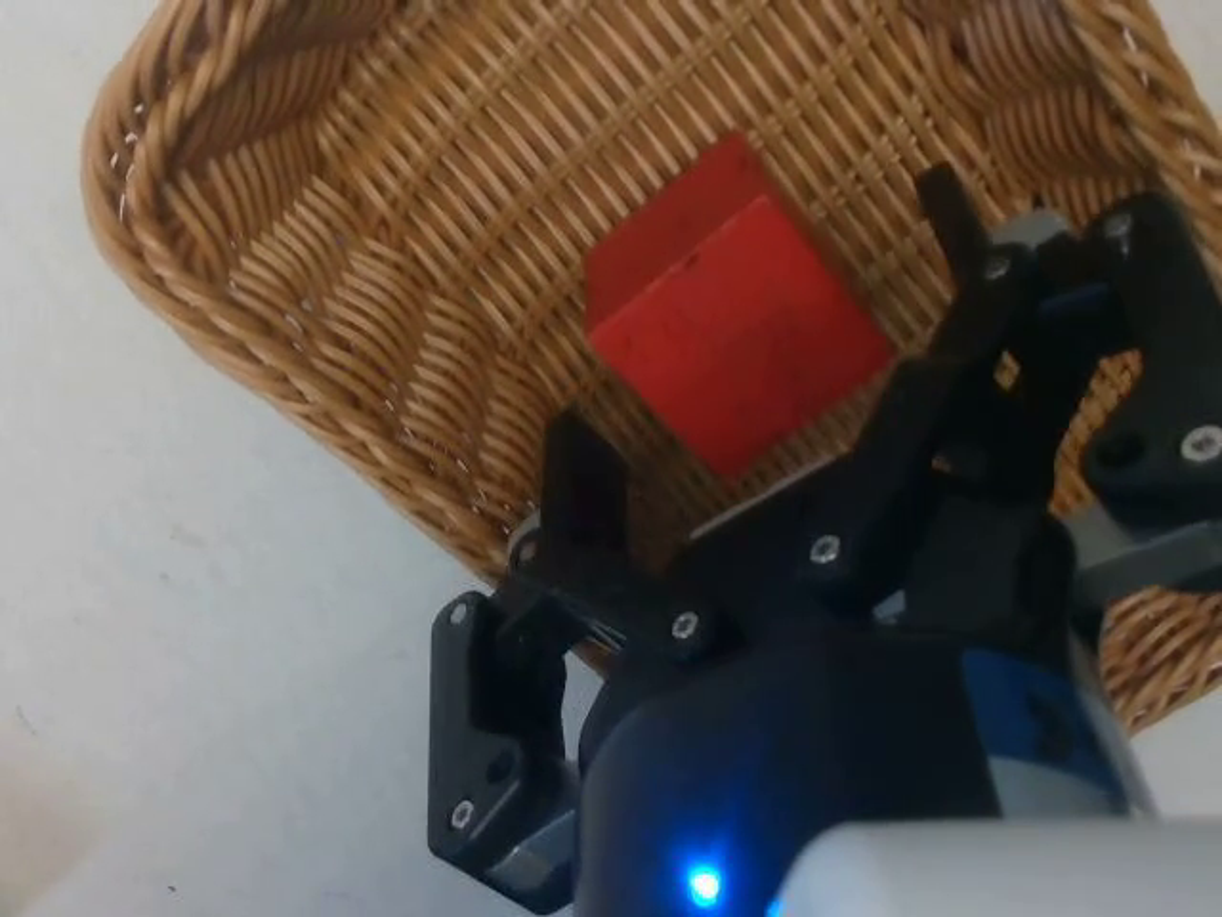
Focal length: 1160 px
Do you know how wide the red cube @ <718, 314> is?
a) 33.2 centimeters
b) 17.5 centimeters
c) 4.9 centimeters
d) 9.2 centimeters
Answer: c) 4.9 centimeters
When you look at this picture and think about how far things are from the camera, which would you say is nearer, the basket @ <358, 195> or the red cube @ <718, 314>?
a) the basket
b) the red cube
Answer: b) the red cube
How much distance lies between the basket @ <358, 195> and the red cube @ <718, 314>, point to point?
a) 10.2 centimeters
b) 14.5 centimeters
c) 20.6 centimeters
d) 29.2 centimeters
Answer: a) 10.2 centimeters
